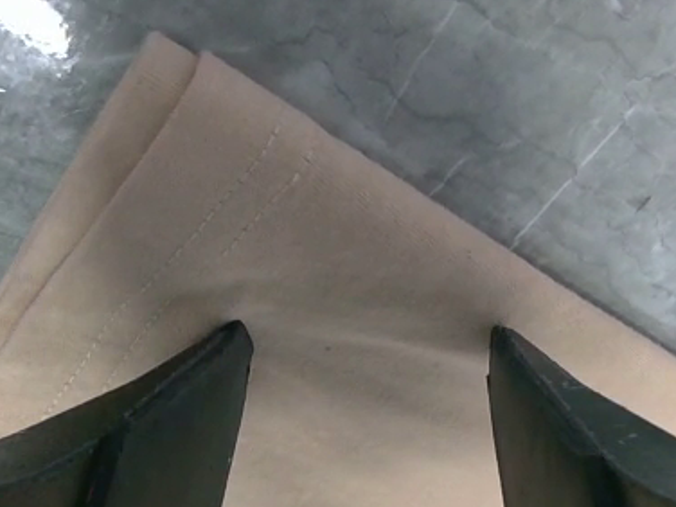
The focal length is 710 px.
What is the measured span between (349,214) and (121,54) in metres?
0.050

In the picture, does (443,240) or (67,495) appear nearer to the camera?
(67,495)

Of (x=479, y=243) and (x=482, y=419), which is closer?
(x=479, y=243)

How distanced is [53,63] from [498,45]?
77mm

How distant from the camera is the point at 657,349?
172mm

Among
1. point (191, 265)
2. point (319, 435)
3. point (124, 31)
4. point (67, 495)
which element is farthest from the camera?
point (319, 435)

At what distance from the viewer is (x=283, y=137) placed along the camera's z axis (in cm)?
13.1

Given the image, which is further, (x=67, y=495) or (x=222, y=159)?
(x=222, y=159)

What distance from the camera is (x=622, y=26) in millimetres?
127

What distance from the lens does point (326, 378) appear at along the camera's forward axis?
0.165 metres

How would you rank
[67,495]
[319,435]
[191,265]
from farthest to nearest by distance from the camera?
[319,435], [191,265], [67,495]

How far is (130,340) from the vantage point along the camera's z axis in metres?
0.152

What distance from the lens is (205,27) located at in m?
0.119

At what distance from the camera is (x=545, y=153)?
0.139 metres

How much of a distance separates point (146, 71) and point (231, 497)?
111 millimetres

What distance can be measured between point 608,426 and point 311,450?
10.2cm

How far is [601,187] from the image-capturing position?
145mm

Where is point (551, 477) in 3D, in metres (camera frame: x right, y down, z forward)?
(0.028, 0.029, 0.089)

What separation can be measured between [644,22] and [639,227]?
46 mm

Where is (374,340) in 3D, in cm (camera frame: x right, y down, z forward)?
(0.9, 2.0, 16.0)

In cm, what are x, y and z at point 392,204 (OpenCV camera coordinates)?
(1.1, -1.0, 14.1)

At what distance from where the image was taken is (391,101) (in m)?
0.130

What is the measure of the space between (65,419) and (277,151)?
6.1cm
